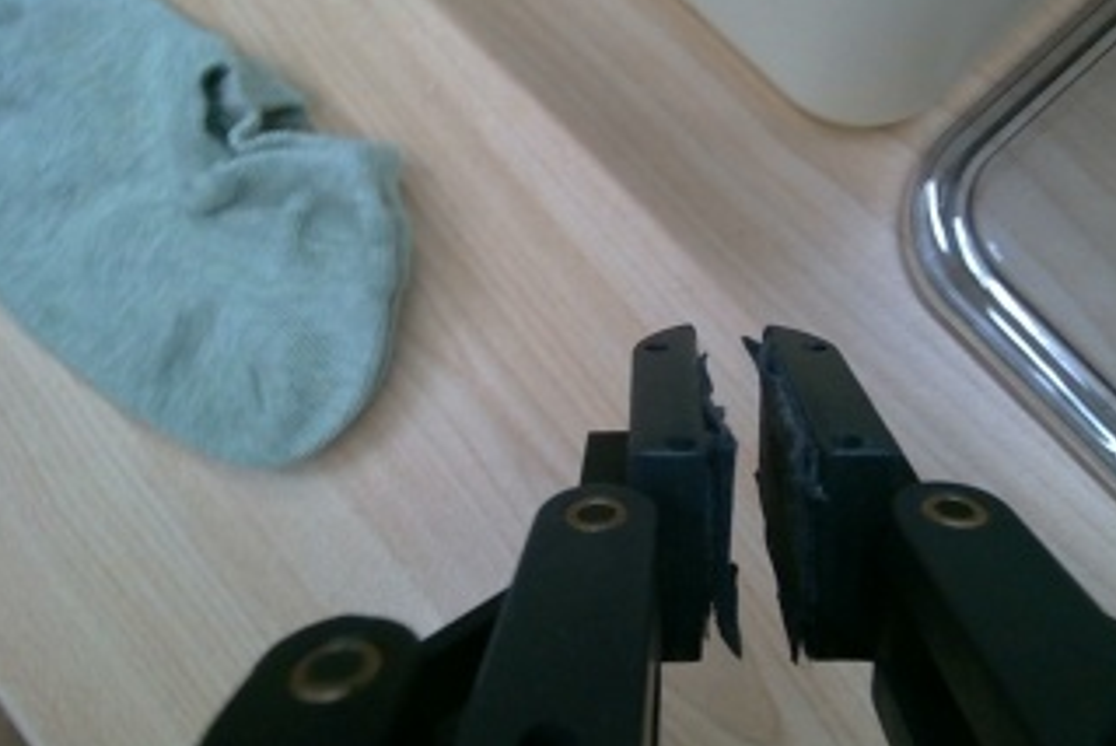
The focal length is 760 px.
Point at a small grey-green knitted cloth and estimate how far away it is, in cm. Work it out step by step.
Pixel: (176, 229)
Endpoints: (36, 334), (225, 44)
Size in the image = √((225 - 36)² + (334 - 44)²) = 346 px
True size ≈ 8.1 cm
Depth = focal length × true size / size in the image = 760 × 8.1 / 346 = 17.8 cm
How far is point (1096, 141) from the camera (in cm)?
18.0
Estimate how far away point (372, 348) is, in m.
0.173
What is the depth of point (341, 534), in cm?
16.7
